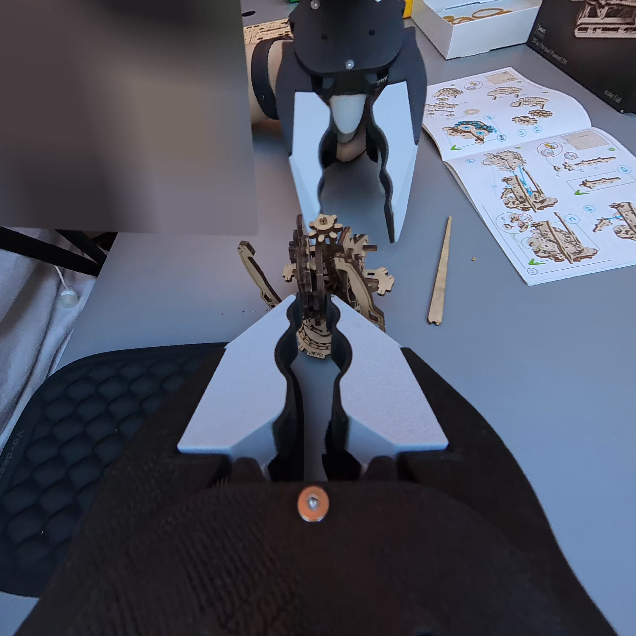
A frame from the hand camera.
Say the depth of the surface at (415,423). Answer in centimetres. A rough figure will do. 7 centimetres
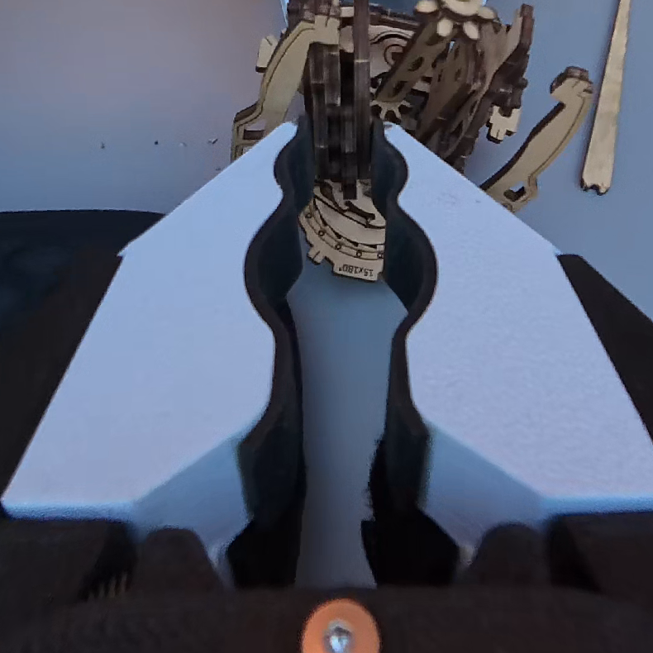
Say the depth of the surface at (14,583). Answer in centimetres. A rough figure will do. 7 centimetres
